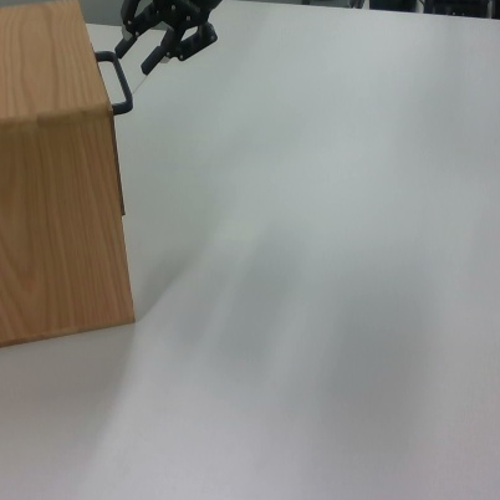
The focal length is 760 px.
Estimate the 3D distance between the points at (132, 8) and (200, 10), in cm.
8.8
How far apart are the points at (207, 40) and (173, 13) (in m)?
0.067
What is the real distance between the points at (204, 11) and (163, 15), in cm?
5.4
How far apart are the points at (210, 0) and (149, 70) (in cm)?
13.5
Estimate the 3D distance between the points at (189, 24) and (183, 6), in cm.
2.3
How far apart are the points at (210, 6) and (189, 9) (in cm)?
3.4
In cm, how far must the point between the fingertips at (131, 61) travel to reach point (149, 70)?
2.7
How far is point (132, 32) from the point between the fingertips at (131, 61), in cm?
5.3
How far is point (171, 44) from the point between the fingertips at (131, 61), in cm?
6.1
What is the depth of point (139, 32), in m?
0.965
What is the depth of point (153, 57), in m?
1.005
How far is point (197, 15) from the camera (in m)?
0.962
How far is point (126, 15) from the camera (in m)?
0.945
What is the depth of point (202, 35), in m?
0.983
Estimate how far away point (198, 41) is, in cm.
98.8
